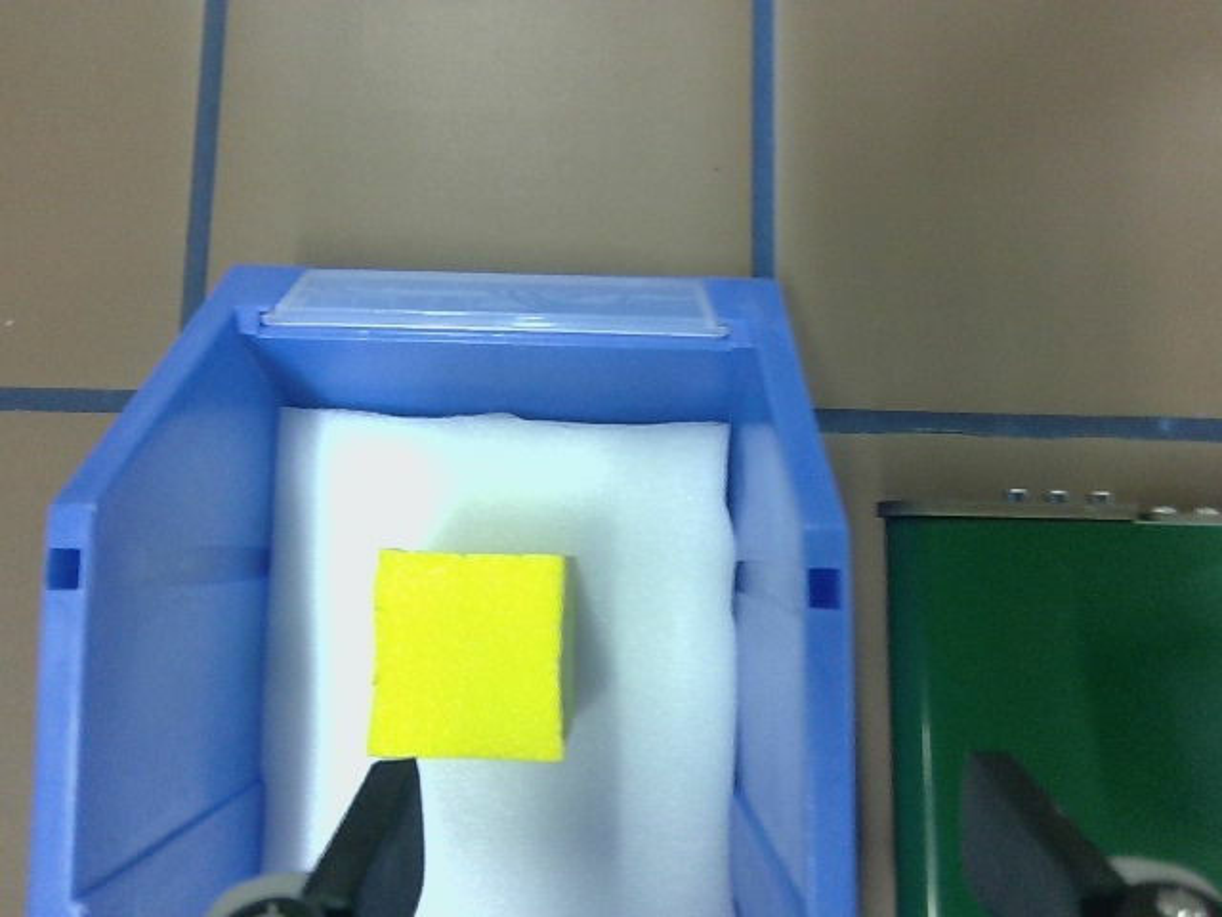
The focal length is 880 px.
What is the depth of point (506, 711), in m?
0.263
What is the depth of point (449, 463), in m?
0.330
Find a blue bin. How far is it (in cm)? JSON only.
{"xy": [159, 530], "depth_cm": 25.9}
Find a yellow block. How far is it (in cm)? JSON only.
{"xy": [468, 667], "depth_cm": 26.4}
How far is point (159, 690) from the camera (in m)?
0.260
